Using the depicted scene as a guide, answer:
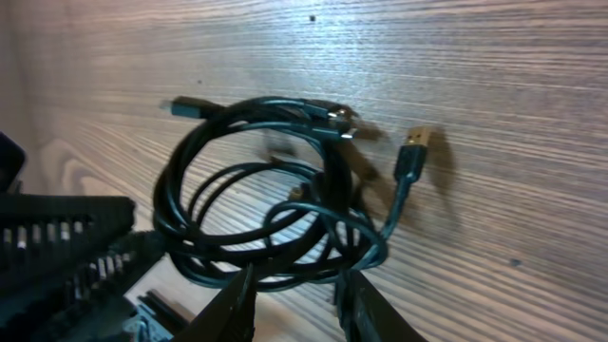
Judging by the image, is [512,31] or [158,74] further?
[158,74]

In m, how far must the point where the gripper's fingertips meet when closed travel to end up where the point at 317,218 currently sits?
0.10

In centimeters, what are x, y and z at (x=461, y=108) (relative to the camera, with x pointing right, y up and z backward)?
(8.5, 3.3, -16.3)

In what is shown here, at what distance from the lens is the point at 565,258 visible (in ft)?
0.49

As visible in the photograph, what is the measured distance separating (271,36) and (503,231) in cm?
19.4

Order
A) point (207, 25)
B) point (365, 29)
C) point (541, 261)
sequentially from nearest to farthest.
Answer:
point (541, 261), point (365, 29), point (207, 25)

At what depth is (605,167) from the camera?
0.443 feet

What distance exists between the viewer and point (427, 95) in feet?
0.56

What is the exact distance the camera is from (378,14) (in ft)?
0.58

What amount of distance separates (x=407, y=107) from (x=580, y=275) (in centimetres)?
11.9

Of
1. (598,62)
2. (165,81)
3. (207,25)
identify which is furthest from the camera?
(165,81)

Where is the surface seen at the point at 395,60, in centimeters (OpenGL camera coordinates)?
(5.5, 6.3, -17.7)

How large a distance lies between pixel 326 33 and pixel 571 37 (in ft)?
0.41

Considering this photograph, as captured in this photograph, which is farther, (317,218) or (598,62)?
(317,218)

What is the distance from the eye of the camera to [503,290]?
0.17 meters

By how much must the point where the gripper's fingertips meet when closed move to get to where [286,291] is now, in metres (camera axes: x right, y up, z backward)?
(-0.013, -0.073, -0.179)

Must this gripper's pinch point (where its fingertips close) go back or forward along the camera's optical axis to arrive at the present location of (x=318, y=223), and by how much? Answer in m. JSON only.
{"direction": "forward", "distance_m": 0.096}

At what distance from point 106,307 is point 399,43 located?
0.688ft

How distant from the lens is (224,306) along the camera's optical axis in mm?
67

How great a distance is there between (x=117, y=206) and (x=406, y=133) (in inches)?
6.12

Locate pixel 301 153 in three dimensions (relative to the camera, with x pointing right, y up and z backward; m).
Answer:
(0.000, 0.013, -0.231)

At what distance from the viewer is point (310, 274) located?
18.7 cm

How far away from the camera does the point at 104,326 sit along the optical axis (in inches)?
6.45

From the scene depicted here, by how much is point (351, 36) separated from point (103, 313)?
8.07 inches

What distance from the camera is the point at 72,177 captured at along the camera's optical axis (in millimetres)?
535

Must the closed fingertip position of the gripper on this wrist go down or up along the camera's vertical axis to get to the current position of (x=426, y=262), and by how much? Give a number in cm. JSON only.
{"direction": "down", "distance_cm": 2.3}

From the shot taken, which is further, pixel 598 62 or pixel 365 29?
pixel 365 29
